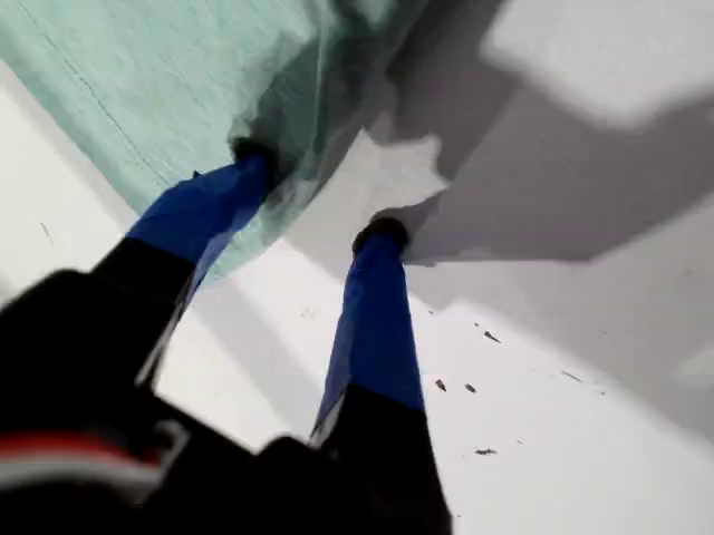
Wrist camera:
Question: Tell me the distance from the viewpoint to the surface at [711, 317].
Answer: around 12.2 cm

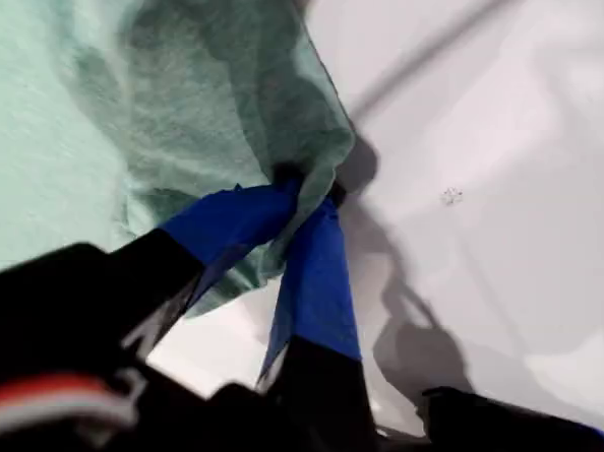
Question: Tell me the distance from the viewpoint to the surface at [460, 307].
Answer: around 19.4 cm

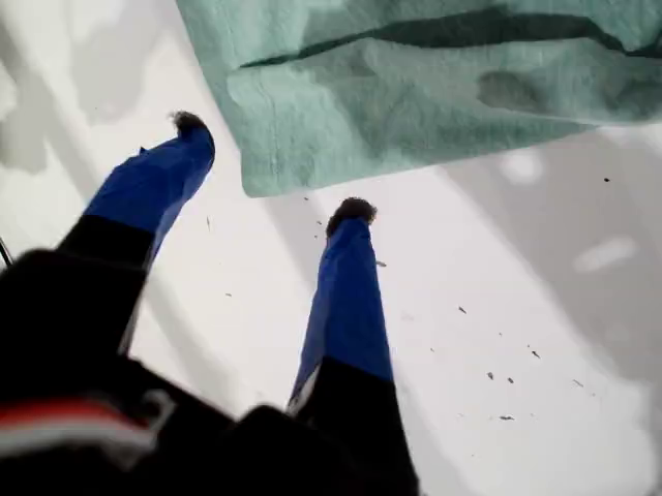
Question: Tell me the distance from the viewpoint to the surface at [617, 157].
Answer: around 16.5 cm

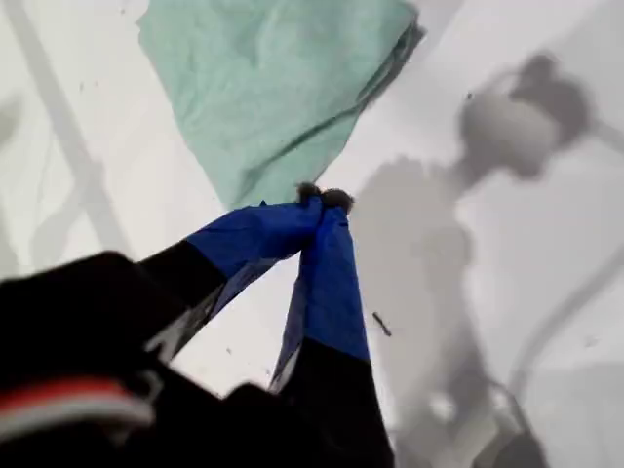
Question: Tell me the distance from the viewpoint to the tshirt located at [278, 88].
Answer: around 30.1 cm

